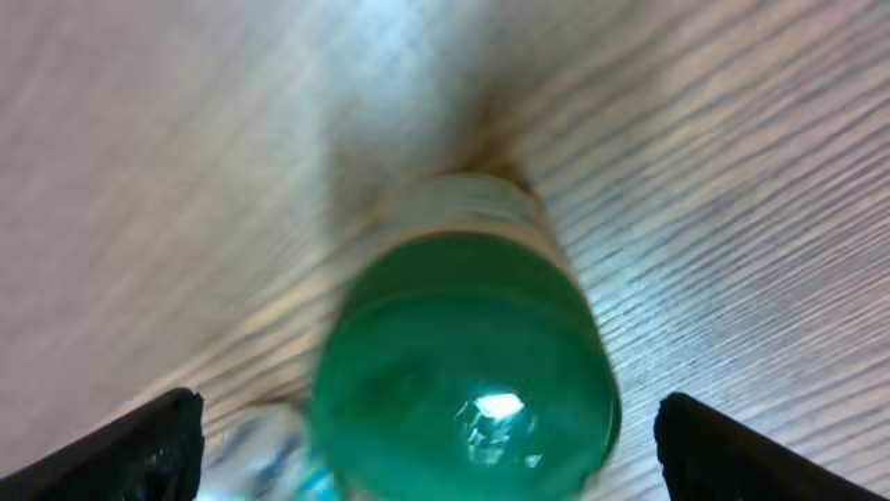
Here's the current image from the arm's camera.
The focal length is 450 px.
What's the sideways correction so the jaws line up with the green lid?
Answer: 0.6cm to the right.
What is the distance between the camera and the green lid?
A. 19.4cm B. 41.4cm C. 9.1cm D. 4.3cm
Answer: C
